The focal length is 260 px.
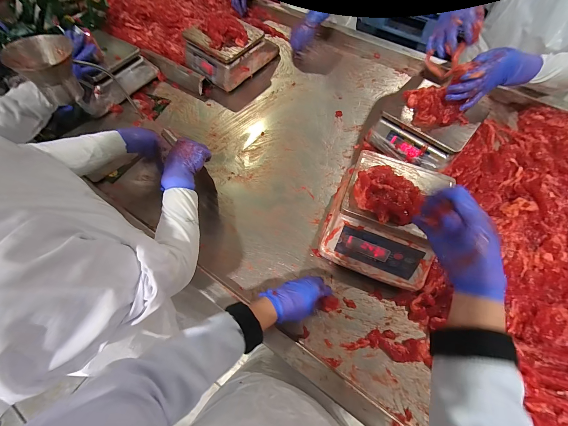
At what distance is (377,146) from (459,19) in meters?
0.312

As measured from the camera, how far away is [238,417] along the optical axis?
282mm

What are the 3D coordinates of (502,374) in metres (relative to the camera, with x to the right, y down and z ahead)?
(0.239, 0.177, 0.280)

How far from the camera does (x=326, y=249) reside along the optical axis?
56.7 cm

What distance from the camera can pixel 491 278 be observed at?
0.316 metres

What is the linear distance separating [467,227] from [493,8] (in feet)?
2.713

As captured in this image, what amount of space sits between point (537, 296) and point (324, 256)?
416mm

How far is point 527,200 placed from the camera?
59.0 cm

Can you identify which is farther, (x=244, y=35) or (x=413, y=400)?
(x=244, y=35)

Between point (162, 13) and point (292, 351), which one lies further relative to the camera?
point (162, 13)

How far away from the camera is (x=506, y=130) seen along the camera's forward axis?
774 millimetres

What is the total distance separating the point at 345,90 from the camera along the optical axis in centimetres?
88.2

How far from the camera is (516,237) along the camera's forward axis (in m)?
0.546

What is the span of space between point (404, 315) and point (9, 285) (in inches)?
24.62

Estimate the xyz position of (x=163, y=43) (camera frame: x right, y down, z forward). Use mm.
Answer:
(-441, -620, 934)

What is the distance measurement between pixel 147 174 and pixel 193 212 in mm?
338

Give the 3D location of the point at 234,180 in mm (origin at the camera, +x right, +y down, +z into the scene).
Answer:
(-138, -90, 712)

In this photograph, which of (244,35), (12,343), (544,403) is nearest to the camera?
(12,343)

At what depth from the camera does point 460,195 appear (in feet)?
1.156

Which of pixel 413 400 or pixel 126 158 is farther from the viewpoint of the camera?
pixel 126 158

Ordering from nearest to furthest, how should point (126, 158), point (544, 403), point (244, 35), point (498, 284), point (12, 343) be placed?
1. point (12, 343)
2. point (498, 284)
3. point (544, 403)
4. point (126, 158)
5. point (244, 35)

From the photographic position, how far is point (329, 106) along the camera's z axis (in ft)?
2.772

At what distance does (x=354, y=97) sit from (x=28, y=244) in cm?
89.0
